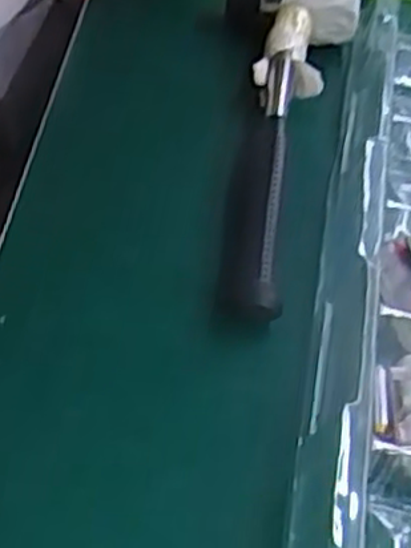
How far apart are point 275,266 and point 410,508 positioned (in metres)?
0.123

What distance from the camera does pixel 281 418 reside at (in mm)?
377

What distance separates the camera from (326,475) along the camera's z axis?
1.094 ft

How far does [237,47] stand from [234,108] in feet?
0.161

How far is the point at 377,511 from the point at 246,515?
50 millimetres

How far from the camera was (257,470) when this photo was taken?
1.198 feet

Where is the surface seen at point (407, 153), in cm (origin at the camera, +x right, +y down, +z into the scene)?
(10.6, -6.3, 49.9)

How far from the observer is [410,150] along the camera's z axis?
498mm

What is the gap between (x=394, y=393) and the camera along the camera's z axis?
0.374m

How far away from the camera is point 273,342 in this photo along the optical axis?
15.91 inches

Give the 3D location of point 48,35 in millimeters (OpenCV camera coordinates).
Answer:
(-113, -170, 652)

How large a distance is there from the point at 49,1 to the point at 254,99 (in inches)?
8.60

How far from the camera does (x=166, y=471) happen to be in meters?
0.380

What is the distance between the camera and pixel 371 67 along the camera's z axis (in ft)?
1.729

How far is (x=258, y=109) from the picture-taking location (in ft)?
1.691

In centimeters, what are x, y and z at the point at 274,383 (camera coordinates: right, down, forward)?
(2.9, 4.7, 38.9)
